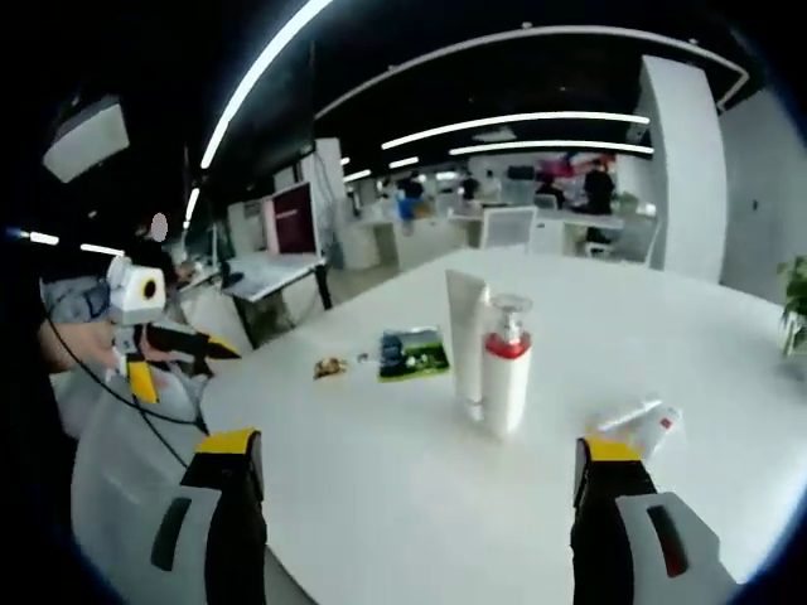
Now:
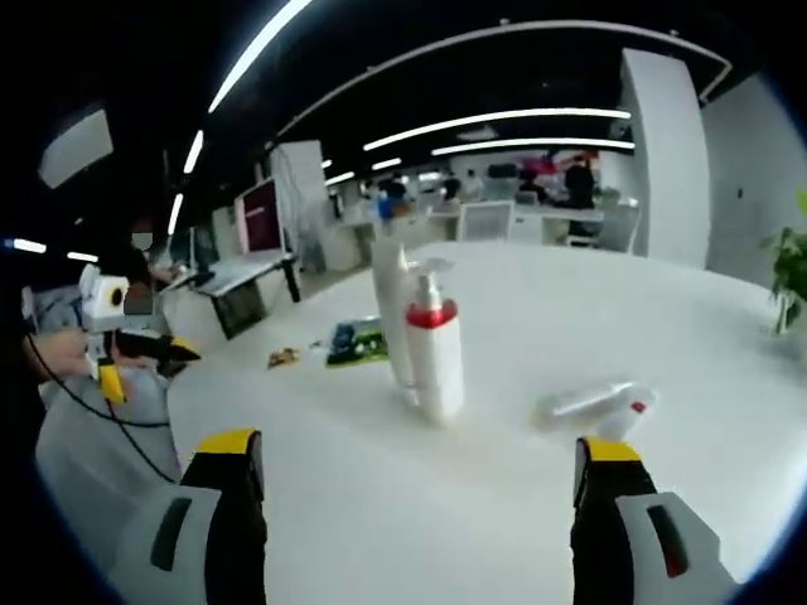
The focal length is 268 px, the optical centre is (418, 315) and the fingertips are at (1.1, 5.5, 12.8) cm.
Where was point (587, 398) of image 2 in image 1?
[624, 415]
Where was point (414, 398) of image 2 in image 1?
[475, 414]
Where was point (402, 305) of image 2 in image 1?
[481, 334]
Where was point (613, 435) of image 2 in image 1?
[645, 449]
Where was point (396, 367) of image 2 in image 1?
[460, 385]
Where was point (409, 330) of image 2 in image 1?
[485, 358]
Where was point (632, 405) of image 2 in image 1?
[661, 421]
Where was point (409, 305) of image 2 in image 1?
[488, 336]
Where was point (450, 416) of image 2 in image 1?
[511, 432]
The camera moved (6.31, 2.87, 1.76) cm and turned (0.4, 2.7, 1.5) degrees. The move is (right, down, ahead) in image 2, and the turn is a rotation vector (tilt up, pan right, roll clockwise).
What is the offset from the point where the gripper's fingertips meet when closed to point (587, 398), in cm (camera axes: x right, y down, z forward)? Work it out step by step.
In image 1: (624, 415)
Lens distortion: too large to triangulate
Estimated depth ≈ 22.2 cm
Right of the camera ≈ 16.9 cm
Down from the camera ≈ 8.3 cm
From the fingertips = (right, down, depth) - fingertips = (16.9, 8.3, 22.2) - (1.1, 5.5, 12.8) = (15.8, 2.8, 9.4) cm
Between the fingers? no
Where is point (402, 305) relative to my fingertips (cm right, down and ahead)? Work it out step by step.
In image 1: (481, 334)
Lens distortion: small
With the camera's turn undone = (481, 334) rotated by (-0.4, -2.7, -1.5) degrees = (468, 334)
Parallax in x = 468 - 402 = 66 px
Pixels from centre = 468 - 418 = 50 px
Depth = (focal length × move right - pixels from centre × move ahead) / parallax = (268 × 6.31 - 50 × 1.76) / 66 = (1691.08 - 88) / 66 = 1603.08 / 66 = 24.3 cm
Right of the camera = (x - centre x) × depth / focal length = (402 - 418) × 24.3 / 268 = -1.5 cm
Down from the camera = (y - centre y) × depth / focal length = (305 - 315) × 24.3 / 268 = -0.9 cm
From the fingertips = (right, down, depth) - fingertips = (-1.5, -0.9, 24.3) - (1.1, 5.5, 12.8) = (-2.6, -6.4, 11.5) cm
Between the fingers? no
